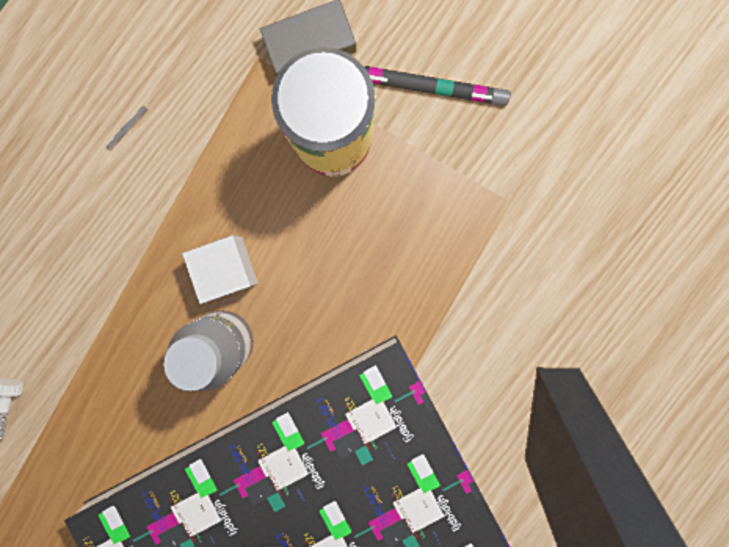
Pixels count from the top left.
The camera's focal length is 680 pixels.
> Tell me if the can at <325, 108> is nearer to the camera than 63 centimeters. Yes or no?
Yes.
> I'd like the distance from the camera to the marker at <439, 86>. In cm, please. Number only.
46.0
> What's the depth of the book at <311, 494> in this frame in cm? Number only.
44.8
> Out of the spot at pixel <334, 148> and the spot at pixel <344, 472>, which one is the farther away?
spot at pixel <344, 472>
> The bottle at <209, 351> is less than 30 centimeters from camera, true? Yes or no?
No.
